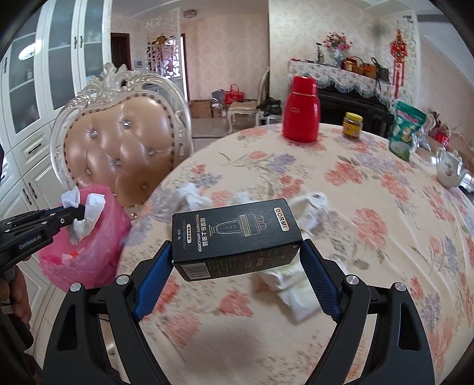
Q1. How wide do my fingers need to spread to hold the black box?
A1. 0.049m or so.

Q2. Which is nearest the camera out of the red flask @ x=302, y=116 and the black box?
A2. It looks like the black box is nearer.

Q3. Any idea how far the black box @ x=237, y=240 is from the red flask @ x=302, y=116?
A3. Roughly 0.569m.

